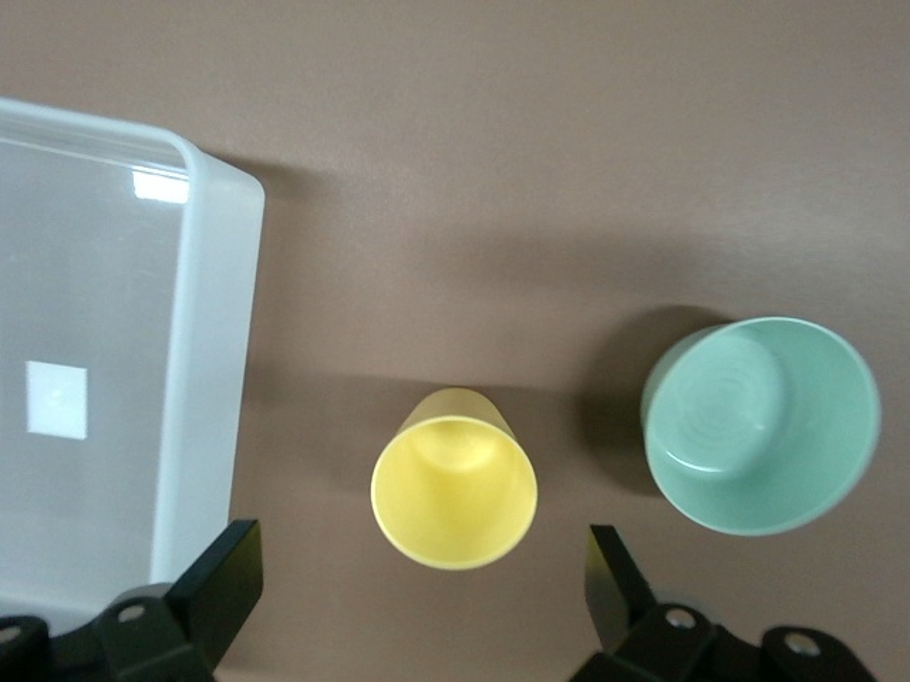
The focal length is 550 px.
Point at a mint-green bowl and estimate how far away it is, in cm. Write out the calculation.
Position in the image: (762, 411)
Edge pixels: (747, 319), (777, 532)
Size in pixels = √((777 − 747)² + (532 − 319)²) = 215 px
True size ≈ 11.8 cm
Depth = focal length × true size ÷ size in pixels = 550 × 11.8 ÷ 215 = 30.2 cm
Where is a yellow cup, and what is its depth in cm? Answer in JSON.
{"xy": [452, 490], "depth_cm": 32.7}
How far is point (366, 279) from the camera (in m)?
0.315
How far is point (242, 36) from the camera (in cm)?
28.9
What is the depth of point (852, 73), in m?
0.291
